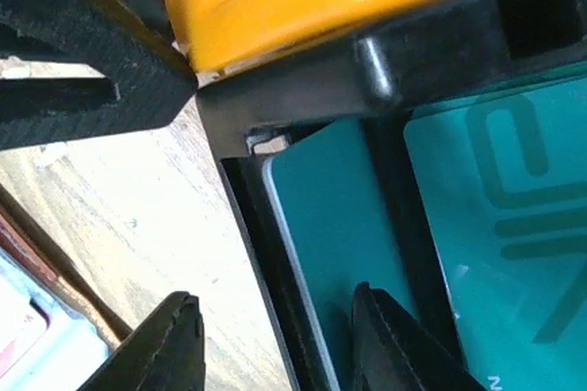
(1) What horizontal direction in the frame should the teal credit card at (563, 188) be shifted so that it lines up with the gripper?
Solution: left
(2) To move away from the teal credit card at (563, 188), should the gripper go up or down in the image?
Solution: down
